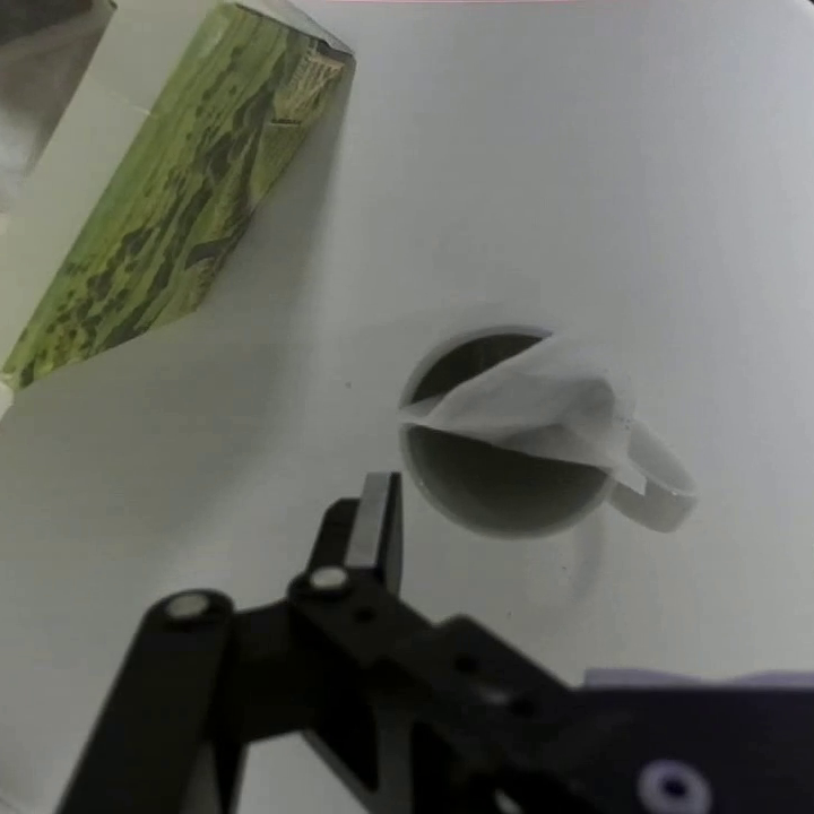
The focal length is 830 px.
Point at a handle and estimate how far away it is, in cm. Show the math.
Pixel: (661, 507)
Opposite edges: (626, 516), (673, 454)
Apparent span = sqrt((673 - 626)^2 + (516 - 454)^2) = 78 px
Actual span ≈ 3.6 cm
Depth = focal length * actual span / apparent span = 830 * 3.6 / 78 = 38.3 cm
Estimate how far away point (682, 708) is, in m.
0.096
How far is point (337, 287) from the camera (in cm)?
35.4
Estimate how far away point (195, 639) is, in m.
0.100
